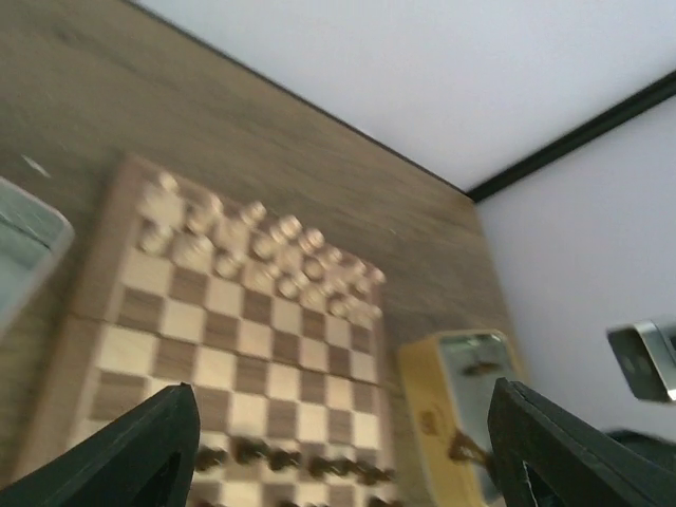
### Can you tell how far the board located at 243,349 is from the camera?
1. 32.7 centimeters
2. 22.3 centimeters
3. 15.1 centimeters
1

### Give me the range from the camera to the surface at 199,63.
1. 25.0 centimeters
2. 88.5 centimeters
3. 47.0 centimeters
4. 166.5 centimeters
3

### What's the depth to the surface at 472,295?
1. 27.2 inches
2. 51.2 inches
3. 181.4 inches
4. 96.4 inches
1

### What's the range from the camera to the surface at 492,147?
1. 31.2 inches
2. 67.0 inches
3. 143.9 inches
1

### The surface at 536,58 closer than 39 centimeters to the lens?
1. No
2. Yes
1

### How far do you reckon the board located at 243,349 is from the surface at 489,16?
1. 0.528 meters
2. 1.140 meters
1

